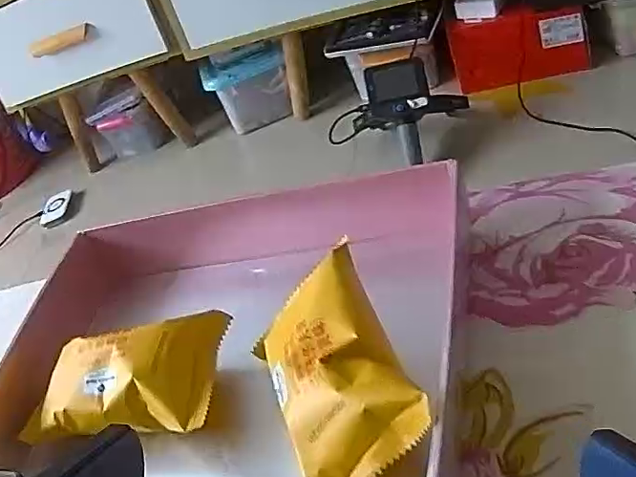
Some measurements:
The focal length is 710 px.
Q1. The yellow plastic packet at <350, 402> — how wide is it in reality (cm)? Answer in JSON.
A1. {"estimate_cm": 5.1}

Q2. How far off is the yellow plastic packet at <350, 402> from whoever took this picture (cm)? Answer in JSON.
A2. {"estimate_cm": 27.0}

